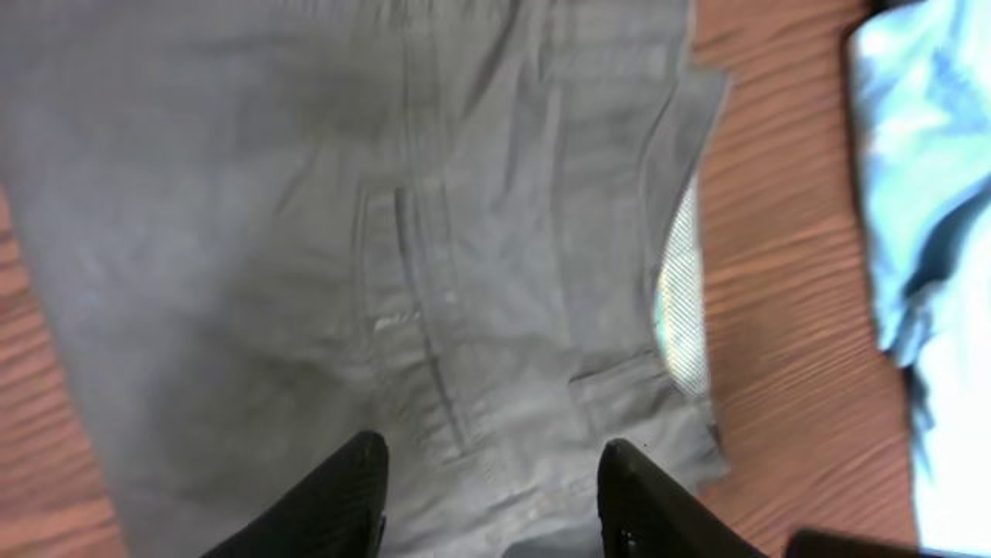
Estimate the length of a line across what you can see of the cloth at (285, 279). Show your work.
Physical size ≈ 27.0 cm
Edge pixels: (33, 279), (657, 279)
Size in the image = 657 − 33 = 624 px
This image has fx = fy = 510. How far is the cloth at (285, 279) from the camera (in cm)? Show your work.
Depth = focal length × physical size ÷ size in the image = 510 × 27.0 ÷ 624 = 22.1 cm
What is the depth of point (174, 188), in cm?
19.5
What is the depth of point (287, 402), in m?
0.220
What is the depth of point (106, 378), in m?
0.197
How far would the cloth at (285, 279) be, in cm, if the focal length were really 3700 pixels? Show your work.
Depth = focal length × physical size ÷ size in the image = 3700 × 27.0 ÷ 624 = 160.1 cm
